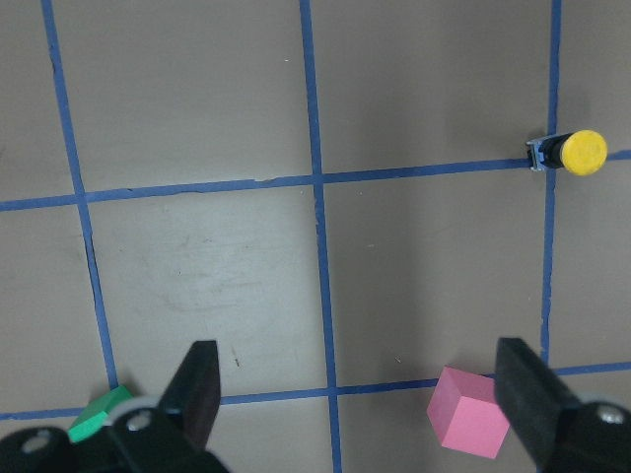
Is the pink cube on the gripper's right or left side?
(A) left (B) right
B
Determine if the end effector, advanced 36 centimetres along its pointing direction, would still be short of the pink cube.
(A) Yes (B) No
B
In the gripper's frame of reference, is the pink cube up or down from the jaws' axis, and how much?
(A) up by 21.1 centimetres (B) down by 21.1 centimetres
B
